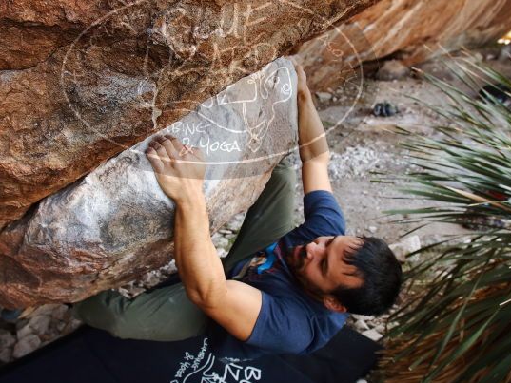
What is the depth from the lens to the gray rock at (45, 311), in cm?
267.2
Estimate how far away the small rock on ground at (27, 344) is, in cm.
252.0
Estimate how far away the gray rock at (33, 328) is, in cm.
260.4
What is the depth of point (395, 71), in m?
5.504
